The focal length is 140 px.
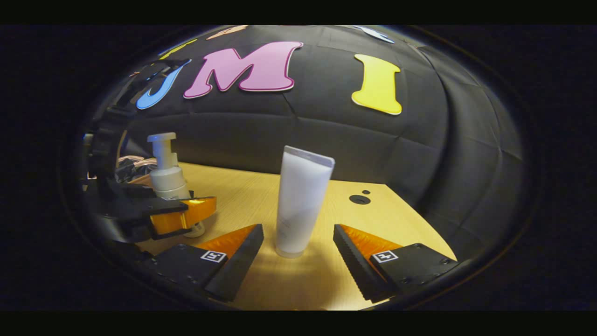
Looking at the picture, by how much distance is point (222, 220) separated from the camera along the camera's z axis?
23.6 cm

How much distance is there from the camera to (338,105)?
33.9 cm

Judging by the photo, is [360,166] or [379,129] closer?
[379,129]

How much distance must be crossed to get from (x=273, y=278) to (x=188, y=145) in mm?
590

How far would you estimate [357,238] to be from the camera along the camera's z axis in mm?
106

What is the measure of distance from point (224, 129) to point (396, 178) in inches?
27.24

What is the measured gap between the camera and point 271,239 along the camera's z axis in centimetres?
21.4

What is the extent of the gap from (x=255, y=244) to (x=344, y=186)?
404 mm

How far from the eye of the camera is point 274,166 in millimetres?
489

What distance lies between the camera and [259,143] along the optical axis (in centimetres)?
42.5

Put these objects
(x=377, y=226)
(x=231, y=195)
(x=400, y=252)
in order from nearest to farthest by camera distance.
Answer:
(x=400, y=252), (x=377, y=226), (x=231, y=195)

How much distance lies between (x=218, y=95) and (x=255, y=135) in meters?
0.215

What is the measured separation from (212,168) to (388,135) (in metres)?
0.674

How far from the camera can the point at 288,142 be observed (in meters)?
0.421

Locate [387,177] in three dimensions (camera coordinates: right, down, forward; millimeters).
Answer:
(362, -10, 492)

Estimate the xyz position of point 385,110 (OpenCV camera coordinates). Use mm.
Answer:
(277, -250, 326)

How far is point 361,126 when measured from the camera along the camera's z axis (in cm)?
37.3

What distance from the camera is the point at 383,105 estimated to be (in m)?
0.318

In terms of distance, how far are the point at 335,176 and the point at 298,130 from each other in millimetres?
228

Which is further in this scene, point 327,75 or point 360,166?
point 360,166

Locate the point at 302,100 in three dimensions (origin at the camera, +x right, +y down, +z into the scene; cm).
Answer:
(1.0, -25.0, 33.6)

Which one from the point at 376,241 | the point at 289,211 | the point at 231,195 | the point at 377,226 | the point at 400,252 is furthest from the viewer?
the point at 231,195

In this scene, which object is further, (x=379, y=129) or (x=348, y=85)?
(x=379, y=129)
